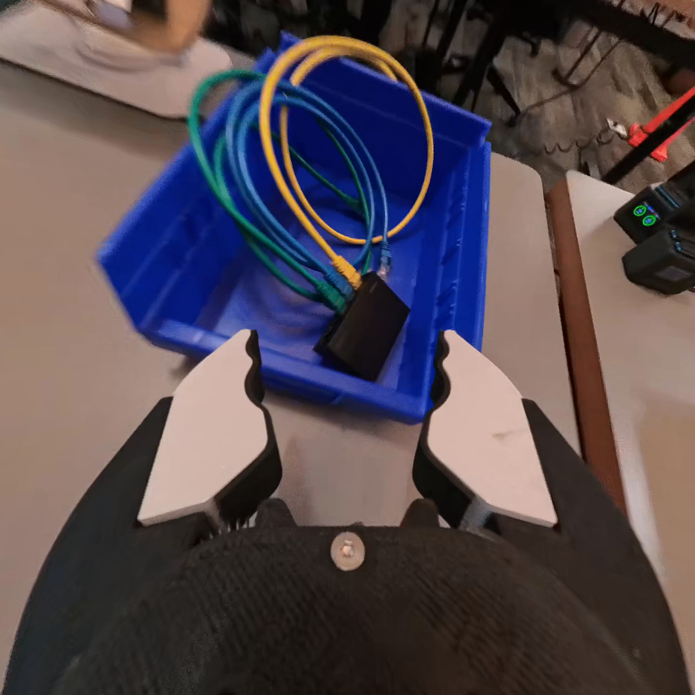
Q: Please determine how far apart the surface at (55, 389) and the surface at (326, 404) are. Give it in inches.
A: The distance is about 7.7 in.
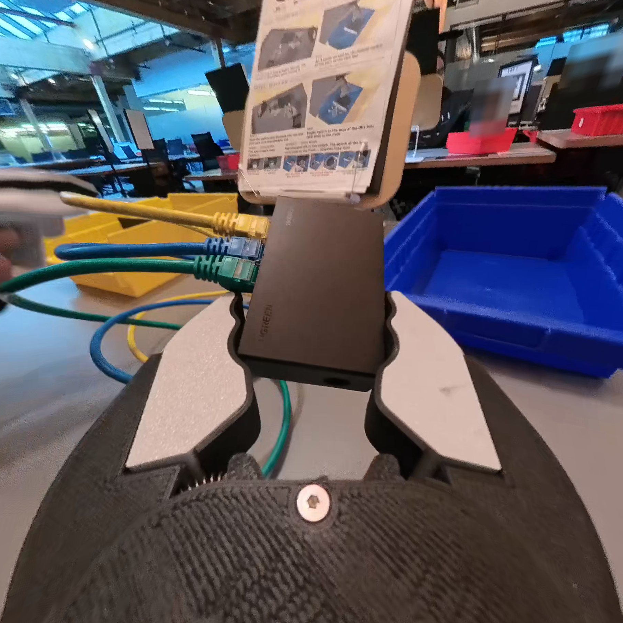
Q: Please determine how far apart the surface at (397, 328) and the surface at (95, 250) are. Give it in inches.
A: The distance is about 5.4 in.
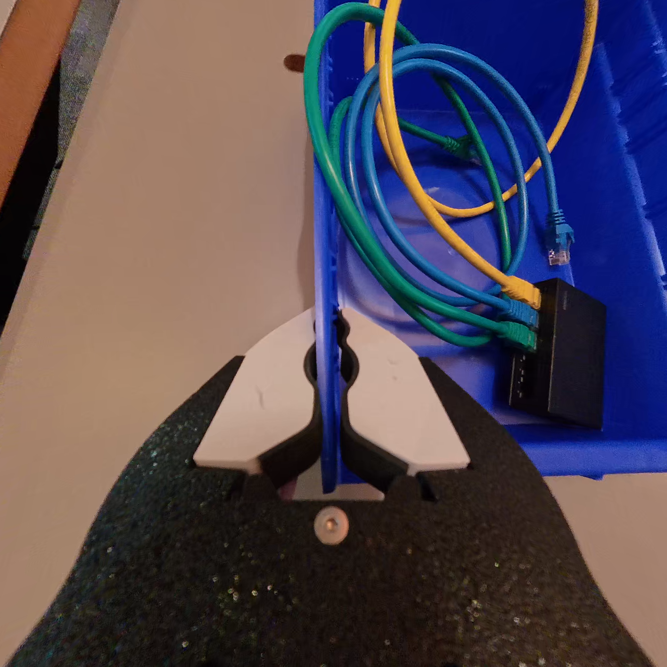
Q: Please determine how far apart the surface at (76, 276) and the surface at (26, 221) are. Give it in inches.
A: The distance is about 2.4 in.
